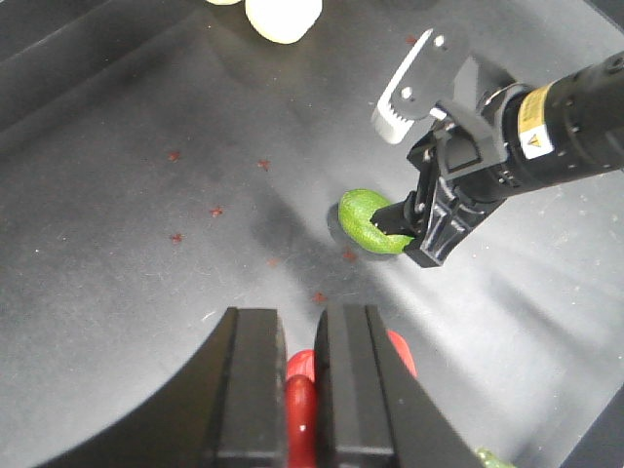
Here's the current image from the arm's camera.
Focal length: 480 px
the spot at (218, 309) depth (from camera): 47 centimeters
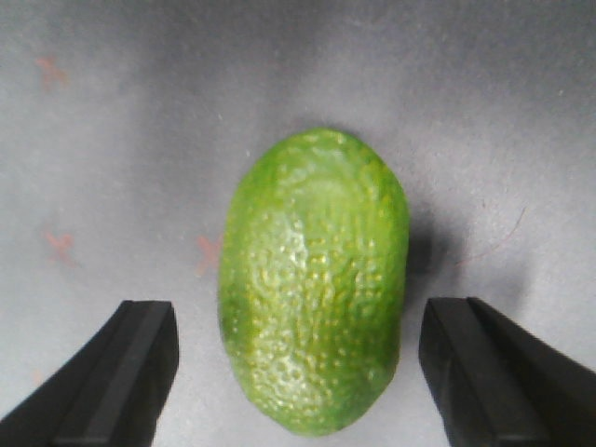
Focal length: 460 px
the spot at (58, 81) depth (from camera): 16 centimeters
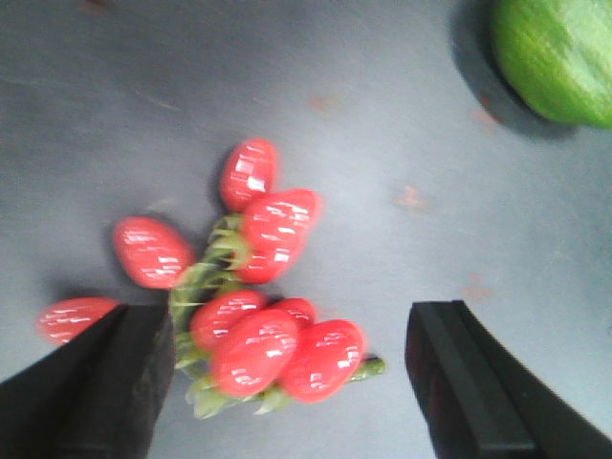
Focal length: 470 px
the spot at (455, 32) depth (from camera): 22 centimeters
